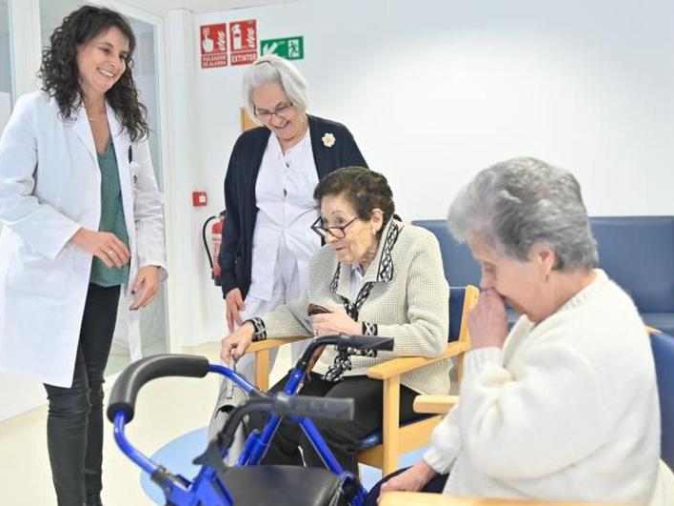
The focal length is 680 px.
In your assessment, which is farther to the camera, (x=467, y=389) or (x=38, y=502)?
(x=38, y=502)

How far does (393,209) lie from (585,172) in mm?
2513

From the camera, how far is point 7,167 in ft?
5.93

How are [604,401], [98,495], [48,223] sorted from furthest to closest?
[98,495], [48,223], [604,401]

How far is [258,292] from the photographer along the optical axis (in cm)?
236

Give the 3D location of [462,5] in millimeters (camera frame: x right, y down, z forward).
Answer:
(790, -1563, 4272)

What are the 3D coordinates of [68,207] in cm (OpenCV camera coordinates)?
(-76, -13, 189)

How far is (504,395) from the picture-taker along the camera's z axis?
1016 millimetres

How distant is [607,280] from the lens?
111 cm

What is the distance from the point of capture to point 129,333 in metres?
2.26

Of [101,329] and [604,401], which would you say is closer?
[604,401]

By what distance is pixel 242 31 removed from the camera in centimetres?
480

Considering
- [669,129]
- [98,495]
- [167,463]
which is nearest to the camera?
[98,495]

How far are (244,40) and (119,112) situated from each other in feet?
9.67

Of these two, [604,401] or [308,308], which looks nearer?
[604,401]

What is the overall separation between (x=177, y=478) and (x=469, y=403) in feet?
1.50

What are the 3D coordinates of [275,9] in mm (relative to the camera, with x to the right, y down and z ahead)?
(-427, -1696, 4696)

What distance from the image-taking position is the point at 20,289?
73.3 inches

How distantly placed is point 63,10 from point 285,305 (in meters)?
2.63

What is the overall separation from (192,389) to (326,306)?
199cm

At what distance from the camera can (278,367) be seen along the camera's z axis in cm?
424

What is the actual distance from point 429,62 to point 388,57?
0.28 meters

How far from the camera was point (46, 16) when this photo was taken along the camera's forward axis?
3.68 metres
